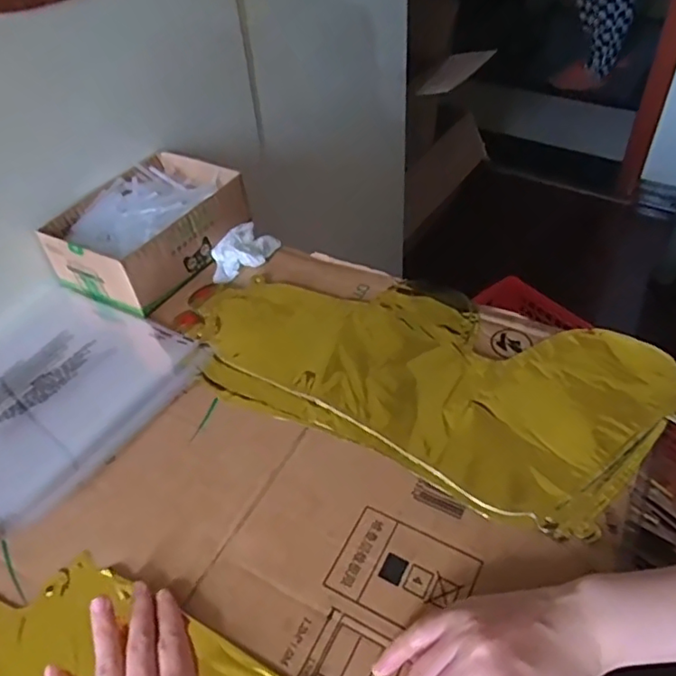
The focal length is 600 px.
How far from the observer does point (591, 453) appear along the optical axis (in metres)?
0.465

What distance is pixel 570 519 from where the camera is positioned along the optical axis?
0.431 metres

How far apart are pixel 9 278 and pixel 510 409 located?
1.798 feet

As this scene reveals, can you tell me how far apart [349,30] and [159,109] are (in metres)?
0.745

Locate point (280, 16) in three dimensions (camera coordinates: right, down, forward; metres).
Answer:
(-0.135, -0.759, 1.402)

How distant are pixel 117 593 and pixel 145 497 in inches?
2.87

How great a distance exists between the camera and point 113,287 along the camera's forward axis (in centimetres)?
59.9

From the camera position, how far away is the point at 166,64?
0.736m

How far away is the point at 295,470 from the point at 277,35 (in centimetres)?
127.9

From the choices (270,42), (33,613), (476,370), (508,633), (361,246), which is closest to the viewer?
(508,633)

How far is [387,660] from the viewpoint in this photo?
35.6 cm

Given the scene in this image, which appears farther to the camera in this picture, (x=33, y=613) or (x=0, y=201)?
(x=0, y=201)

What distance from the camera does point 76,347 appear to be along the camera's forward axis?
58.8 centimetres

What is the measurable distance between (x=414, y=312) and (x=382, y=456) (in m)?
0.163

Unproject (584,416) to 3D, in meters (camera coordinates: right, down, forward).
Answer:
(0.202, 0.064, 0.489)

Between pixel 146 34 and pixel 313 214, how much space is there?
98.0 centimetres

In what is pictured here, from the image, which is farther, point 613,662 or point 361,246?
point 361,246

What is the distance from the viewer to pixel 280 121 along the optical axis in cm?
159.2

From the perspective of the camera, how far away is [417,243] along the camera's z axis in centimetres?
153.4

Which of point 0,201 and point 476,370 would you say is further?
point 0,201

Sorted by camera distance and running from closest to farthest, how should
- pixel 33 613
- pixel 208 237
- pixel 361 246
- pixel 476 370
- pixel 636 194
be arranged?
pixel 33 613
pixel 476 370
pixel 208 237
pixel 361 246
pixel 636 194

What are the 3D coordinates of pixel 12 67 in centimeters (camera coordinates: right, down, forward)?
(-34.8, -29.0, 64.4)

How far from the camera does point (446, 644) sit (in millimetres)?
342
